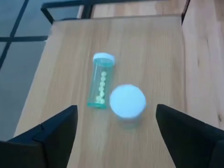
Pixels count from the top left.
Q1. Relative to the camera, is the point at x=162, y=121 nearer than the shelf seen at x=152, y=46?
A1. Yes

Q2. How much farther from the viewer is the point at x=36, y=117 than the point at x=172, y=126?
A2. Around 100 mm

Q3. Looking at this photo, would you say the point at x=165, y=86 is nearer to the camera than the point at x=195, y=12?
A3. Yes

